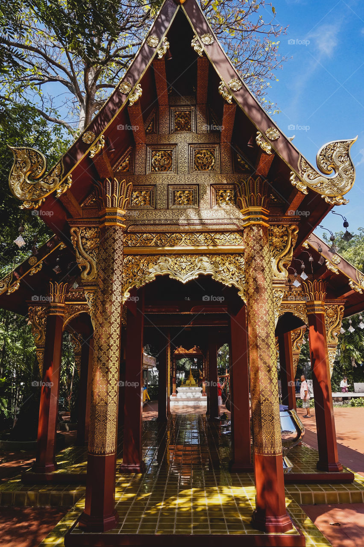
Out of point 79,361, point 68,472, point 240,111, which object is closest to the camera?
point 240,111

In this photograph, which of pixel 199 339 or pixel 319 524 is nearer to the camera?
pixel 319 524

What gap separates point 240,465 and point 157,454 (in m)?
2.35

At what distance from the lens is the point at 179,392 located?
2320 centimetres

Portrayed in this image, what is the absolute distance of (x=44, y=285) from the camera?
23.5 feet

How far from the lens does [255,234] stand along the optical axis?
14.4 feet

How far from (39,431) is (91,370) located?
8.81 feet

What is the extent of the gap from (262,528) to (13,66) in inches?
338

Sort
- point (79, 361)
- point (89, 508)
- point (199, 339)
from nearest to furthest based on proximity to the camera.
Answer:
point (89, 508) → point (79, 361) → point (199, 339)

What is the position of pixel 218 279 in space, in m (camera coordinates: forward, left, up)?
(4.41, -0.48, -0.07)

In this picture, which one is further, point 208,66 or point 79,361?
point 79,361

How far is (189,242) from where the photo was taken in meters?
4.51

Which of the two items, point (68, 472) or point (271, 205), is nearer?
point (271, 205)

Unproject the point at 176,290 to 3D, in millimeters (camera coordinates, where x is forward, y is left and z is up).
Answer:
(8117, 137, -411)

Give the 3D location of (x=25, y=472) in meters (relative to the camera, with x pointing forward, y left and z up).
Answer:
(6.23, 2.86, -3.63)

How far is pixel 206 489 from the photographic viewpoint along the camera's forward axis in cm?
514

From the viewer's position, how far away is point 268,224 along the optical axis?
4.57 m

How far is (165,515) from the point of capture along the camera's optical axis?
412 cm

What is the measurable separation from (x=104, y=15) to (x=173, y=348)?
13.9 metres

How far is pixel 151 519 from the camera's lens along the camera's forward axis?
3975 millimetres

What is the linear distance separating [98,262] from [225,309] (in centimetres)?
413

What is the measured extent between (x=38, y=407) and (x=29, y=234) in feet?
17.6

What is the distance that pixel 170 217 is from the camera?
4598 millimetres
